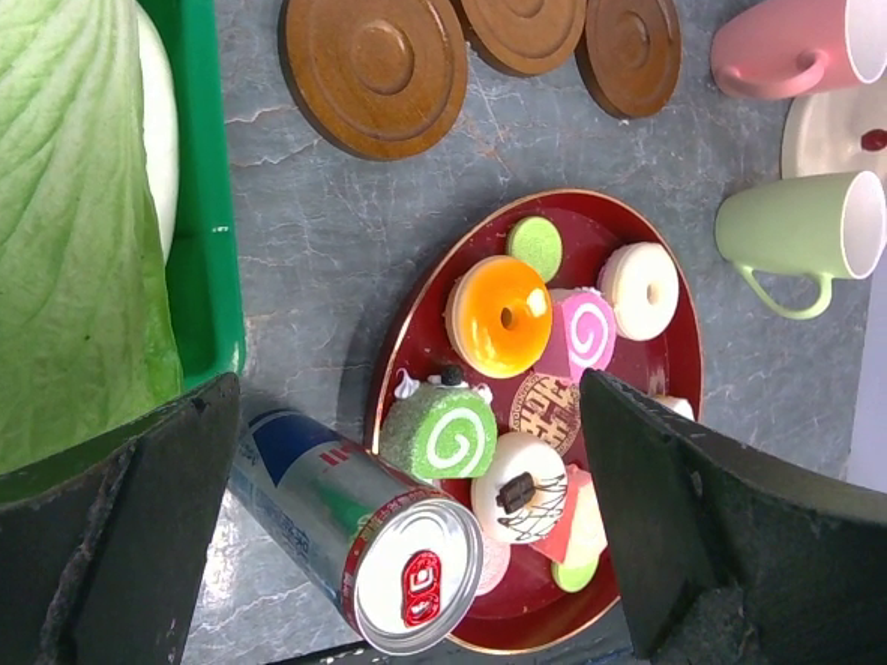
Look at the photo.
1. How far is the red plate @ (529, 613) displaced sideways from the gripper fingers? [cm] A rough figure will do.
right by 8 cm
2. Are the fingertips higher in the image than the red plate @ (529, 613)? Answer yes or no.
yes
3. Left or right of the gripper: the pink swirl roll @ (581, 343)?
right
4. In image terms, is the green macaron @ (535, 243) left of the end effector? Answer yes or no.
no
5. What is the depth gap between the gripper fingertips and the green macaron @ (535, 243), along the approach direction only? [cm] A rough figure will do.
19 cm
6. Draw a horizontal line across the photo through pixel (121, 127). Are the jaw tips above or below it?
below
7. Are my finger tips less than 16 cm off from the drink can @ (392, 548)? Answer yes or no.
yes
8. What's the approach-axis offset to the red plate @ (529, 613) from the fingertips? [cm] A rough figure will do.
2 cm
